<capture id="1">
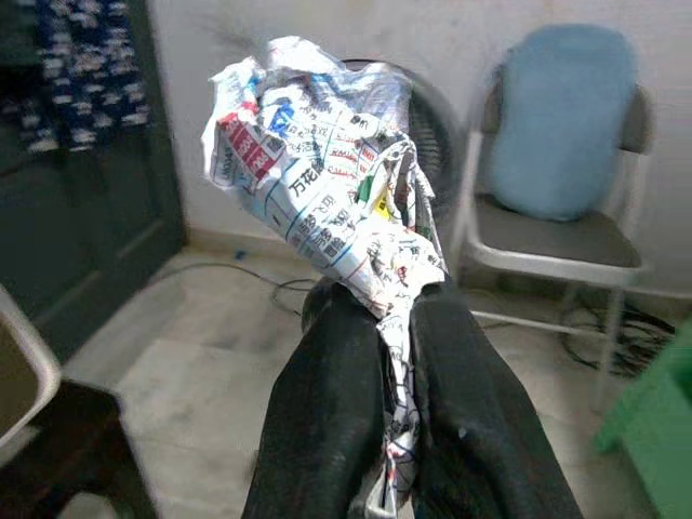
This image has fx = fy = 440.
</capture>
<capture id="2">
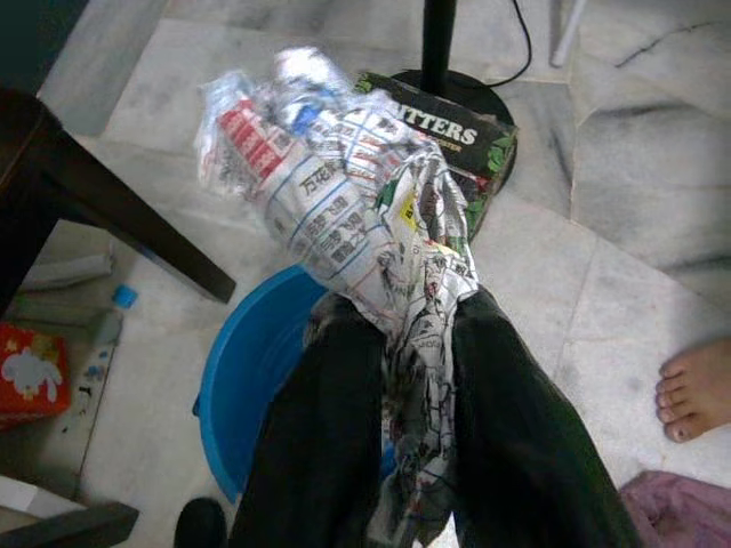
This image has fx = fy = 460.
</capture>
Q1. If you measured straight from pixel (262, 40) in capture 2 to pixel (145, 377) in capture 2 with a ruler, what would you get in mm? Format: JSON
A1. {"value_mm": 619}

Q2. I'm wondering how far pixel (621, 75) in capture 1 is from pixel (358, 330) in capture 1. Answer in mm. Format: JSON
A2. {"value_mm": 1134}

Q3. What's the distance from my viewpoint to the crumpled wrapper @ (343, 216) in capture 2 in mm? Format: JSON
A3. {"value_mm": 71}

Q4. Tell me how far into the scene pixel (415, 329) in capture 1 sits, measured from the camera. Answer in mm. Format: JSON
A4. {"value_mm": 68}

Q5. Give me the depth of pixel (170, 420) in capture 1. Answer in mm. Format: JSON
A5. {"value_mm": 936}

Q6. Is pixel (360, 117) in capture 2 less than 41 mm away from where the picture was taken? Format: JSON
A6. {"value": false}

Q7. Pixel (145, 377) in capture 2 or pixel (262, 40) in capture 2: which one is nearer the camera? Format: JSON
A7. {"value": "pixel (145, 377) in capture 2"}

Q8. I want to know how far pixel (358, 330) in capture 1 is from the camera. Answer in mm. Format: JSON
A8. {"value_mm": 65}

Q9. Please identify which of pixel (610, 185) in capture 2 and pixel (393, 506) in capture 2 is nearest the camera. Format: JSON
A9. {"value": "pixel (393, 506) in capture 2"}

